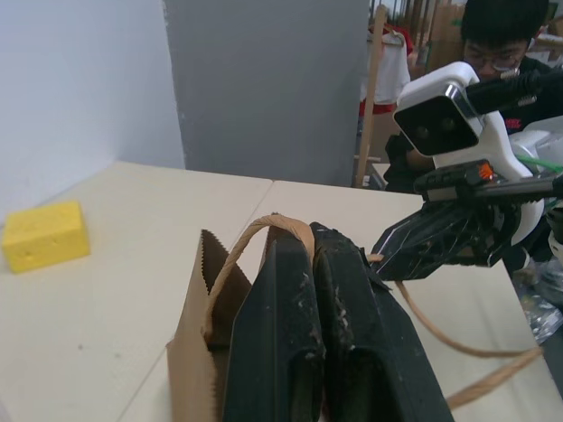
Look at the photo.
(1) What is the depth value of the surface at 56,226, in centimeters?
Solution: about 50.4 cm
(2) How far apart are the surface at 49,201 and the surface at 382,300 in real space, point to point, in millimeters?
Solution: about 760 mm
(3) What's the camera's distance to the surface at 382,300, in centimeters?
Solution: about 6.7 cm
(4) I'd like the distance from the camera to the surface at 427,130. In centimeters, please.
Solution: about 20.1 cm
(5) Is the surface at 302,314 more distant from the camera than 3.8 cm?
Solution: yes
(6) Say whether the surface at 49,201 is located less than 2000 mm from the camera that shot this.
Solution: yes
